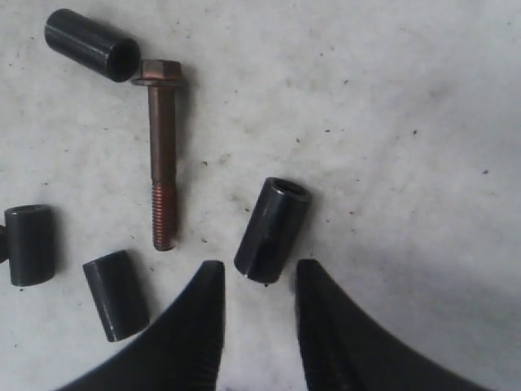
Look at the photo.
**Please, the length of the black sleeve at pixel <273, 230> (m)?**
0.037 meters

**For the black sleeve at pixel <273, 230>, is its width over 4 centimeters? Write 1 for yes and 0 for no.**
0

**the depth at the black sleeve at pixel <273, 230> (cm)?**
13.3 centimeters

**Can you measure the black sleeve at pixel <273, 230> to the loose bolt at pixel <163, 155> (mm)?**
51 millimeters

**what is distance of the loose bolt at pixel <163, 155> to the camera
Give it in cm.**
15.0 centimeters

